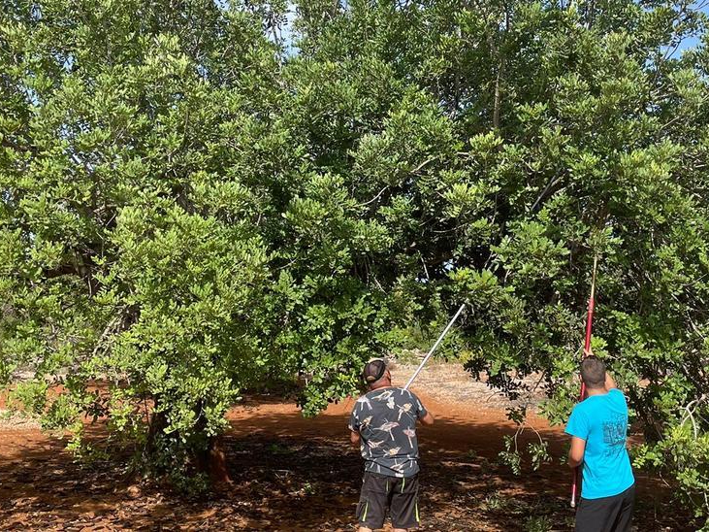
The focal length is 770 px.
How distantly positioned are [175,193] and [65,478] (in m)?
5.85

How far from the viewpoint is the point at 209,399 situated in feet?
18.8

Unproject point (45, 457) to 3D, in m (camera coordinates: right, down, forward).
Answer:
(-4.90, 3.04, 12.54)

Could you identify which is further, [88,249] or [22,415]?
[88,249]

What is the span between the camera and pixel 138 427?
5.96m

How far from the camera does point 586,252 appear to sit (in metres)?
6.75

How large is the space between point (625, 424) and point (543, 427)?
39.5ft

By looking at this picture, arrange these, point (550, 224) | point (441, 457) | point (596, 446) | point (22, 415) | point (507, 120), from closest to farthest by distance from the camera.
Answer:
point (596, 446) → point (22, 415) → point (550, 224) → point (507, 120) → point (441, 457)

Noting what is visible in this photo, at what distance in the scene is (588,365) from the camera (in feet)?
15.2

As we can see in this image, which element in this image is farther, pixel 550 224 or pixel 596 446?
pixel 550 224

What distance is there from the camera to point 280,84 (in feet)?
25.2

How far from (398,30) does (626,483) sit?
4913 mm

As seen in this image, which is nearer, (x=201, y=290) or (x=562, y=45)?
(x=201, y=290)

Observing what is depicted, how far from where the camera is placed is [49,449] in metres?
13.3

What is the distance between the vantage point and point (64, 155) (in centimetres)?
622

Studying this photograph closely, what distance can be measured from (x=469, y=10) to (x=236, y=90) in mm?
2312

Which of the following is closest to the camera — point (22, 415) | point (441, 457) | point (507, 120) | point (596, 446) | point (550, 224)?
point (596, 446)

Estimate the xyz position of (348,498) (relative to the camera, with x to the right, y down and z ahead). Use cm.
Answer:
(-7, 302, 999)

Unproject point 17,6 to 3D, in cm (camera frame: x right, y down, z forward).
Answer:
(-332, -257, 782)

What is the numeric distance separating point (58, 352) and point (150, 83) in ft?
8.24

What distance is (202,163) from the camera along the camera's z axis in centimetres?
660

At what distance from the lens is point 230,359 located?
5.92 metres

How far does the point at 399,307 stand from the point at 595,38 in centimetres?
292
